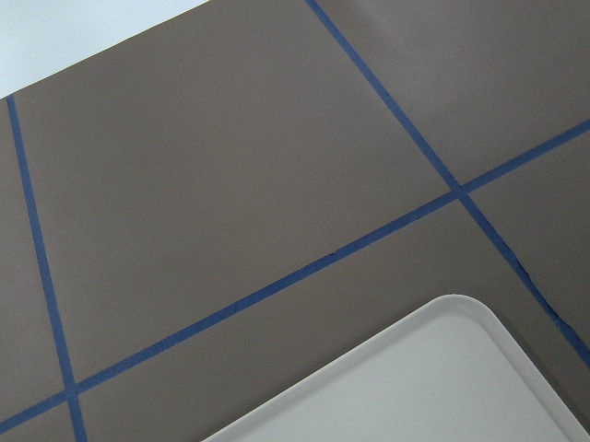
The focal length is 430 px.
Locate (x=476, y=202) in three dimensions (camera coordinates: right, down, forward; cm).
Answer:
(16.8, -2.0, 40.0)

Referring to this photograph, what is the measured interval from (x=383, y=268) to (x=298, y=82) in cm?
23.9

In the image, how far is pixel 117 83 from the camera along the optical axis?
1.740 feet

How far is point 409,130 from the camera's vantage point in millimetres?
442

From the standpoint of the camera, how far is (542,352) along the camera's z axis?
34.0 cm

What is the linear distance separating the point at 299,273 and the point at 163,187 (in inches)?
7.01

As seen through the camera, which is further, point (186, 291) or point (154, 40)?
point (154, 40)

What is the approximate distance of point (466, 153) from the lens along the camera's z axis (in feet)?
1.38

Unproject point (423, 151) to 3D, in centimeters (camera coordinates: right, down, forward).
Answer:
(12.8, -7.2, 43.0)

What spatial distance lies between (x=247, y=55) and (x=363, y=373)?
0.38 metres

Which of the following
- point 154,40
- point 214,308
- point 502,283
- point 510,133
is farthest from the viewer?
point 154,40

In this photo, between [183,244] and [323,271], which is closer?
[323,271]

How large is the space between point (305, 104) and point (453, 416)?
13.20 inches

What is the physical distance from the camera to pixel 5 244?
459 mm

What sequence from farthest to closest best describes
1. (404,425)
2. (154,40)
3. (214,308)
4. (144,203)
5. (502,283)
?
(154,40) > (144,203) > (214,308) > (502,283) > (404,425)

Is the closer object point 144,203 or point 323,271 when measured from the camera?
point 323,271

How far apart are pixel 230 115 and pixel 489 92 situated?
0.28 meters

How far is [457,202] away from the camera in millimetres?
403

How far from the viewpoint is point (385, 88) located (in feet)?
1.53

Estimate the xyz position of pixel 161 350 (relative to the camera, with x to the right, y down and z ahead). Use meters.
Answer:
(-0.121, 0.115, 0.389)

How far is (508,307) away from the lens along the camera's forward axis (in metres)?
0.36

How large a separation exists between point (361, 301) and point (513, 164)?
19.8cm

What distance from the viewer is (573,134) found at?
0.41 meters
